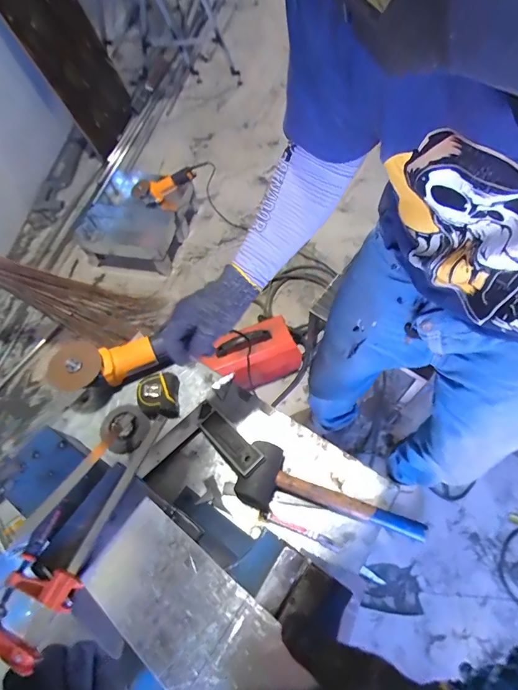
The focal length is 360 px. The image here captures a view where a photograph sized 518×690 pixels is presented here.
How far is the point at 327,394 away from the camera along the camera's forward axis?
0.781 m

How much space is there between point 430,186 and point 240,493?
0.500 m

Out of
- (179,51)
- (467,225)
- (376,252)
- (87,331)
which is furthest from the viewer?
(179,51)

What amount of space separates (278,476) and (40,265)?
156.1 cm

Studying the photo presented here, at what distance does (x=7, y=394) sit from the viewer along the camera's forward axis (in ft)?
4.404

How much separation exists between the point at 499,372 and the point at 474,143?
0.427m

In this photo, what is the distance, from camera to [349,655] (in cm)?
28.0

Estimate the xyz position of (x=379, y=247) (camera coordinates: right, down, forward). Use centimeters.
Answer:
(19.3, -15.6, 58.2)

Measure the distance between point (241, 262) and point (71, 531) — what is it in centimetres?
40.3

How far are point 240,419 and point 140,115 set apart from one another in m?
2.200

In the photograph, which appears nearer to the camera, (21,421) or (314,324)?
(314,324)

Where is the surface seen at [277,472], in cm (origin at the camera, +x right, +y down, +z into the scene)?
(3.1, 21.4, 60.8)

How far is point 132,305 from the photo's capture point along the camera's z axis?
4.879 feet

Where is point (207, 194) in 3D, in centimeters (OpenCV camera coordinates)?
(-24.5, -72.0, 172.9)

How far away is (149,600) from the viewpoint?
0.355 meters

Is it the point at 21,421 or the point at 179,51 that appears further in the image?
the point at 179,51

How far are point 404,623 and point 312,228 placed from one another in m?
1.052

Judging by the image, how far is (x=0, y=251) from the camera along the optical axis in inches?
77.21

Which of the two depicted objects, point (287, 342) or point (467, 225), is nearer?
point (467, 225)

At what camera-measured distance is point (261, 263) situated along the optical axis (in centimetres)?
48.9

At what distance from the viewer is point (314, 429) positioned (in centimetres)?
113.0

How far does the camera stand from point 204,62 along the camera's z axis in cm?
233.2

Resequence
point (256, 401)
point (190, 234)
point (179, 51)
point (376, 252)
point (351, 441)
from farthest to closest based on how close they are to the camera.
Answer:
point (179, 51)
point (190, 234)
point (351, 441)
point (256, 401)
point (376, 252)
